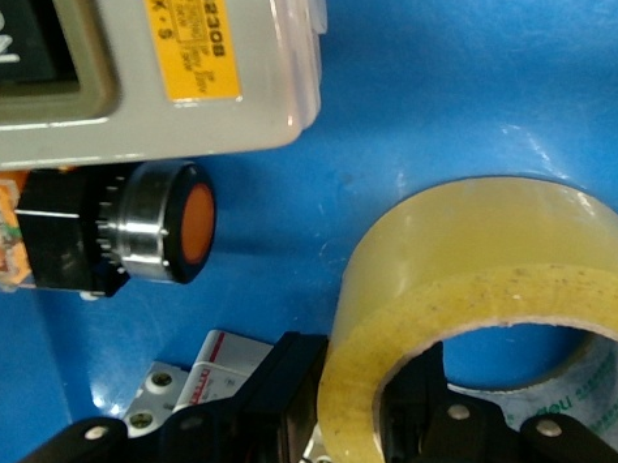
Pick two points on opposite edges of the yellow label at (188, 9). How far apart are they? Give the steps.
Physical size ≈ 1.4 cm
Endpoints: (149, 18), (224, 2)
Size in pixels = sqrt((224 - 149)^2 + (18 - 2)^2) = 77 px
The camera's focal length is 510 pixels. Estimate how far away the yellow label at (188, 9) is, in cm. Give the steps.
Distance = focal length * physical size / size in pixels = 510 * 1.4 / 77 = 9.3 cm
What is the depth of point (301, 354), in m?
0.136
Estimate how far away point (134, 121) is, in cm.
9.8
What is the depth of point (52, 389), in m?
0.188
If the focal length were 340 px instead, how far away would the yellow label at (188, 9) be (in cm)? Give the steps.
Distance = focal length * physical size / size in pixels = 340 * 1.4 / 77 = 6.2 cm
